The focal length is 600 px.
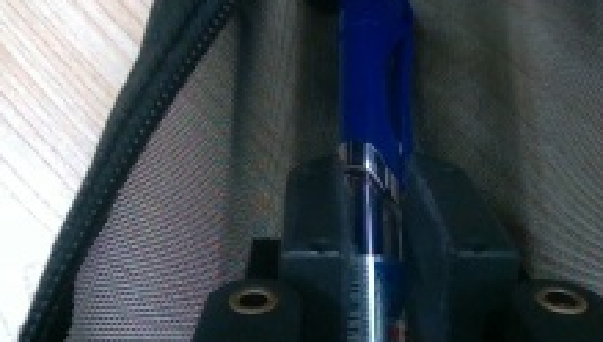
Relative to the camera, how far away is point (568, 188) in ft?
0.441

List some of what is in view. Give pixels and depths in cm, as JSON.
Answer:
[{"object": "blue plastic ballpoint pen", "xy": [375, 59], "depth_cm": 10.7}]

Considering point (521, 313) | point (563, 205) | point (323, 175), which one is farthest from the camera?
point (563, 205)

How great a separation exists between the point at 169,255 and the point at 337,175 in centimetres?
5.3

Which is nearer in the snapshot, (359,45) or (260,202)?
(359,45)

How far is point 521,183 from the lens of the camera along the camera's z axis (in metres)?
0.136

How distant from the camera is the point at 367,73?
0.347ft

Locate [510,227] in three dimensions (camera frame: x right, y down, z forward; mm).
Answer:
(47, 13, 133)

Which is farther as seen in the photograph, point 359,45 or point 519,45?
point 519,45

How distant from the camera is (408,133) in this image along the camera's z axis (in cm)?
10.4

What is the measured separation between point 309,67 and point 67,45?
0.207ft

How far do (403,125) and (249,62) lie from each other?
0.058 metres

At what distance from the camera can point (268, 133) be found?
0.144 m

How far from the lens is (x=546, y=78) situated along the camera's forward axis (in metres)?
0.142

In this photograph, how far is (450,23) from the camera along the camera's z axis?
0.148 metres

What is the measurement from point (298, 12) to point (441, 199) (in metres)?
0.081

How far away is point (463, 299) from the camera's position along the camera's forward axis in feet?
0.245

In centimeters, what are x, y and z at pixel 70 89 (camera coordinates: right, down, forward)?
(-5.8, -2.0, 15.2)
